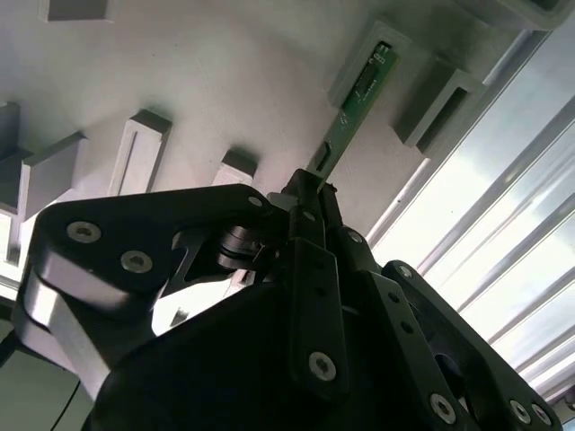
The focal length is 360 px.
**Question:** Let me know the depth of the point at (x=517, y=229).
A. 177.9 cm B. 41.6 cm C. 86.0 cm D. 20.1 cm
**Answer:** D

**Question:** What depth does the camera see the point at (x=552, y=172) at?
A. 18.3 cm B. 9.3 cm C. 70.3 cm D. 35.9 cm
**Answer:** A

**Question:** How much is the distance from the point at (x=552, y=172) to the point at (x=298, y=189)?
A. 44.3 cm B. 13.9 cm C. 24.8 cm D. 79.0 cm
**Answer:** B

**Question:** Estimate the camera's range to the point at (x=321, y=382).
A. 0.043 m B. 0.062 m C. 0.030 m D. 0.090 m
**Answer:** B

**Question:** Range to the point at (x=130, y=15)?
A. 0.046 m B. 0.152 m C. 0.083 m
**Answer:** B

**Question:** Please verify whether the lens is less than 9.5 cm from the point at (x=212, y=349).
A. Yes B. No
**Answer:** A

